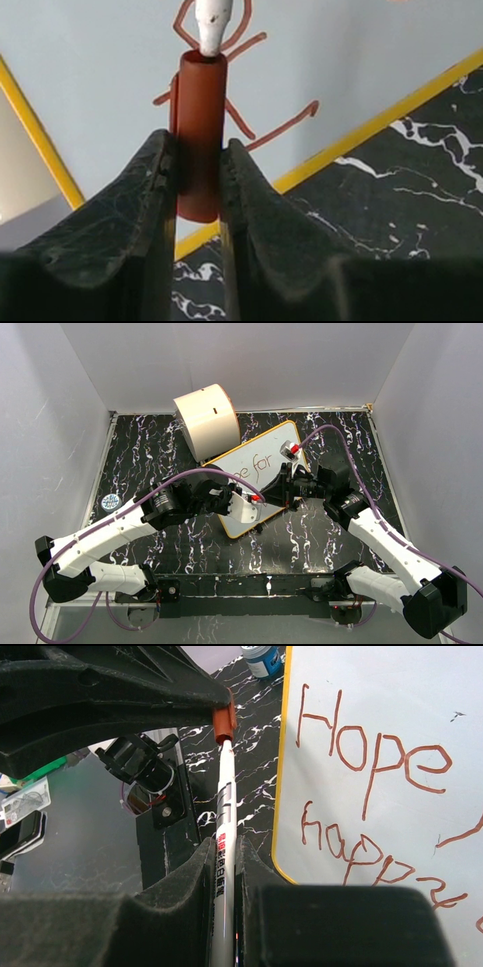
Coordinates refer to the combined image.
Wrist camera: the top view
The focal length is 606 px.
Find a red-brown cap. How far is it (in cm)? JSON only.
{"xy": [198, 130], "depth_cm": 13.3}
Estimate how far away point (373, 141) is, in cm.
42.9
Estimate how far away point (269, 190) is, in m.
0.10
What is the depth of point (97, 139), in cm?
23.9
